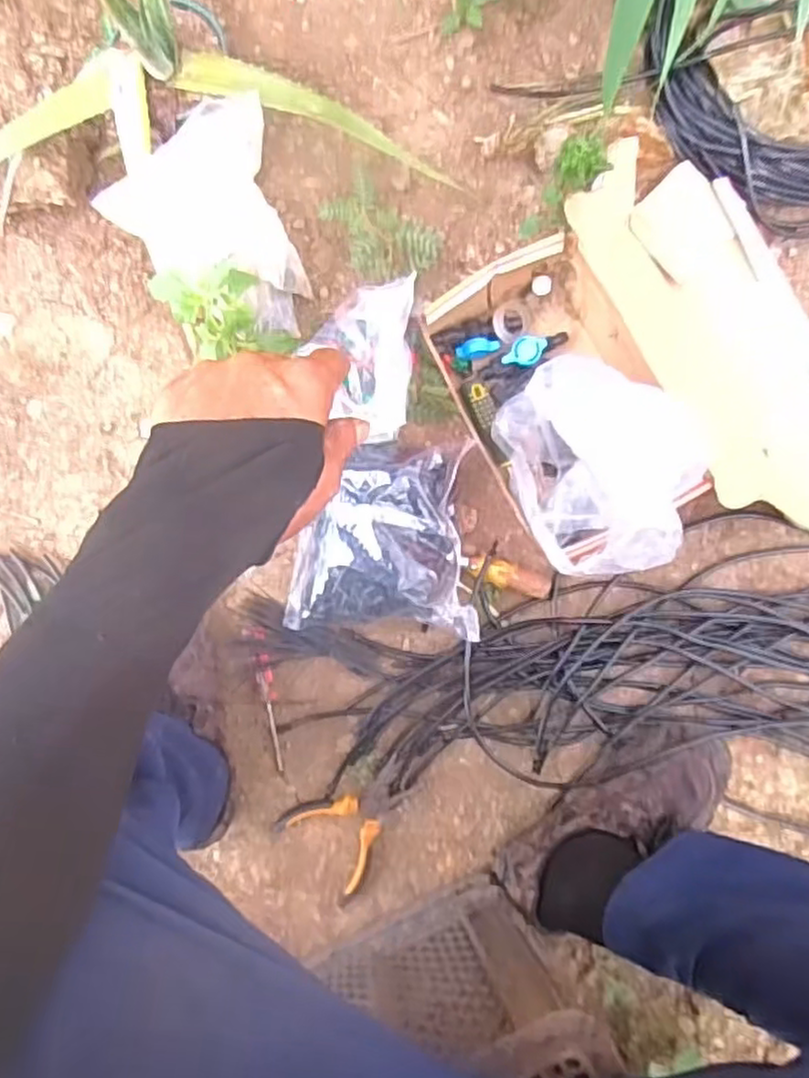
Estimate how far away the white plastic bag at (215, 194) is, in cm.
73.5
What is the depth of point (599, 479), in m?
0.58
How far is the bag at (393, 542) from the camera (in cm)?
72.9
